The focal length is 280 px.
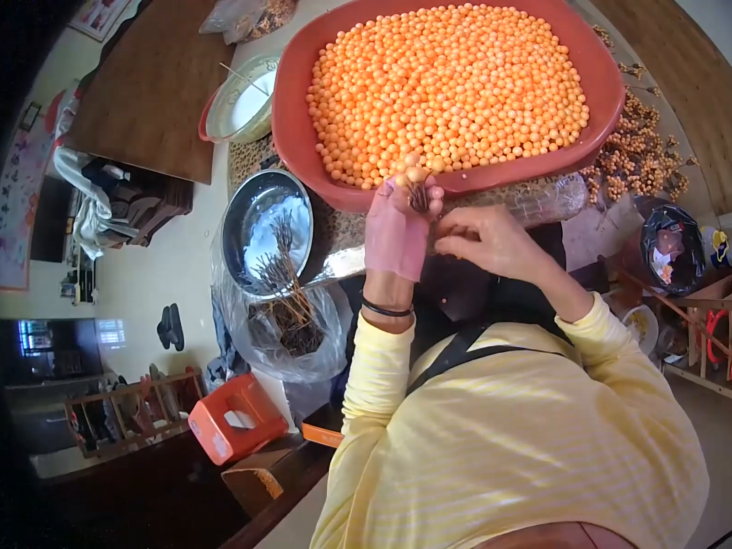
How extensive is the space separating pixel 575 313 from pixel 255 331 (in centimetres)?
85.8

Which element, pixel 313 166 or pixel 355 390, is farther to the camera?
pixel 313 166

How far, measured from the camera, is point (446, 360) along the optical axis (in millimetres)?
341

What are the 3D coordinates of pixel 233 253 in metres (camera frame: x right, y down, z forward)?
(-0.243, -0.036, 0.471)

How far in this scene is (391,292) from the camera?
0.30 metres

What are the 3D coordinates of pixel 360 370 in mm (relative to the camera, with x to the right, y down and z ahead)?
(-10, 116, 327)

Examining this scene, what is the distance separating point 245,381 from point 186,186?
101.5 cm

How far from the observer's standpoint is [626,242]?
583 mm

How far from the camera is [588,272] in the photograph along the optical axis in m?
0.67

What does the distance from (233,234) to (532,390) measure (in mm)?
511

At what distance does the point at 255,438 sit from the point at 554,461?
1.13 metres

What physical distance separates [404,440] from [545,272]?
22.9 centimetres

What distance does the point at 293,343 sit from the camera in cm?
90.6

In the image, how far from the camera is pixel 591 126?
26.1 centimetres

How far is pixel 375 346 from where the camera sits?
1.011 feet

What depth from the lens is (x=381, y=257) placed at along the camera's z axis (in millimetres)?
284

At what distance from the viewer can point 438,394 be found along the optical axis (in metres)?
0.27

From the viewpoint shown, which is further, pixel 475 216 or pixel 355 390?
pixel 355 390

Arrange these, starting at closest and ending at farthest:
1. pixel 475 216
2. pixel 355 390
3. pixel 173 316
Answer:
pixel 475 216
pixel 355 390
pixel 173 316

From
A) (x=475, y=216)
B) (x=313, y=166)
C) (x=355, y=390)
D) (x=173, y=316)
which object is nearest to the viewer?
(x=475, y=216)

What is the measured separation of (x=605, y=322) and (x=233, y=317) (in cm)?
97.6

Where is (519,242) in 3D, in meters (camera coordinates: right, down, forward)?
(0.156, -0.034, 0.256)
